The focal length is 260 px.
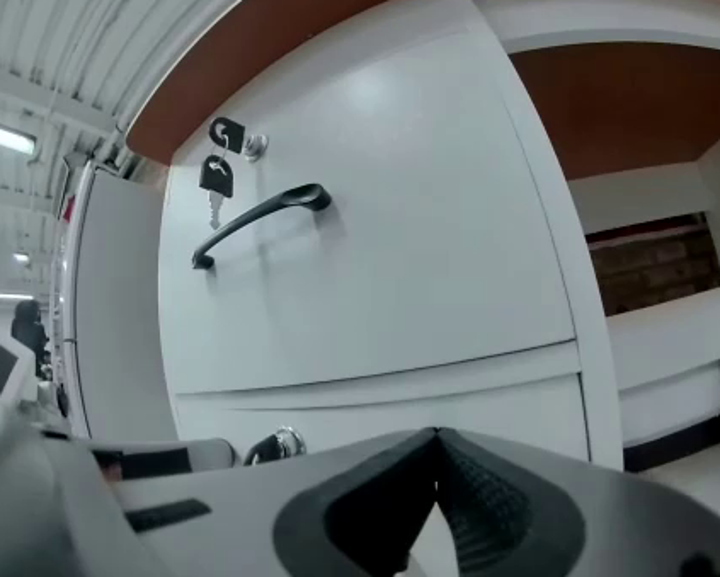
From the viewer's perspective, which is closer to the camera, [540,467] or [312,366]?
[540,467]

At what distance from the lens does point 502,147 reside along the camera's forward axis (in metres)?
0.088

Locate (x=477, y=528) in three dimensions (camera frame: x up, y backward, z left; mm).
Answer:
(-81, -59, -33)

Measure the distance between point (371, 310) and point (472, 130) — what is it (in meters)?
0.091

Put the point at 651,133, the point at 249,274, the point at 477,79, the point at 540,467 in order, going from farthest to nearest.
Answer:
the point at 651,133
the point at 249,274
the point at 477,79
the point at 540,467

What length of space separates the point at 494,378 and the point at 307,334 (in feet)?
0.288

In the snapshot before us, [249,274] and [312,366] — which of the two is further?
[249,274]

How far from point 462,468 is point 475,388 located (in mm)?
30

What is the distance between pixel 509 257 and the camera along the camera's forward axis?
0.274 ft

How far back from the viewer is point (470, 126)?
9.6 centimetres

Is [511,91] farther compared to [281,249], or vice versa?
[281,249]

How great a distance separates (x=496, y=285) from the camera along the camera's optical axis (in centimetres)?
8.5

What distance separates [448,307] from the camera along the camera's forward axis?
0.308 feet

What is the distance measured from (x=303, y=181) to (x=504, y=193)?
104 millimetres

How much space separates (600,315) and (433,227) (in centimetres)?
7.3

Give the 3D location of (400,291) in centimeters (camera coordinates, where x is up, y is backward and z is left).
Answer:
(-0.1, -10.5, -1.6)

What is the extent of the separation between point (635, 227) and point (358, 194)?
0.677 meters

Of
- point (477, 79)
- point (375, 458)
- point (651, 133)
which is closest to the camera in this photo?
point (375, 458)

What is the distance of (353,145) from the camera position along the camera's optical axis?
127 mm

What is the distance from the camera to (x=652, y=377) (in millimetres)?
259

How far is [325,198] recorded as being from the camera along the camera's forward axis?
0.409 ft

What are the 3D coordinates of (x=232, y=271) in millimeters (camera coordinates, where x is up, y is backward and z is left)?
(11, -164, 81)

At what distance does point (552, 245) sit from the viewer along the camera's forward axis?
7.5cm
